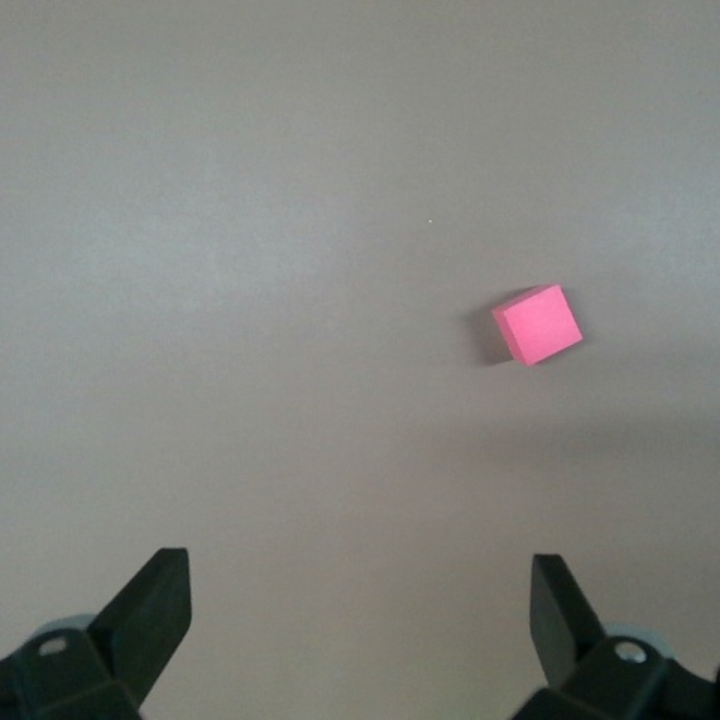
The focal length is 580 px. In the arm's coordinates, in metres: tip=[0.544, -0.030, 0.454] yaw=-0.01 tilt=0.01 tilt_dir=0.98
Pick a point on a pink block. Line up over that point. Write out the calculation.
Pink block: at (537, 323)
Spot straight below the gripper: (386, 391)
Gap right in the picture ≈ 0.146 m
Gap up in the picture ≈ 0.069 m
Picture right, in the arm's axes = (cos(yaw), sin(yaw)) = (cos(-0.01), sin(-0.01)) = (1.000, -0.010)
Picture up, in the arm's axes = (-sin(yaw), cos(yaw)) = (0.010, 1.000)
Move = gap right × picture right + gap up × picture up = 0.146 × (1.000, -0.010) + 0.069 × (0.010, 1.000) = (0.147, 0.068) m
Target = tip + move = (0.544, -0.030) + (0.147, 0.068) = (0.691, 0.038) m
Length of the move = √(0.147² + 0.068²) = 0.162 m
Already lined up (within 0.02 m)? 0.162 ≥ 0.02, so no
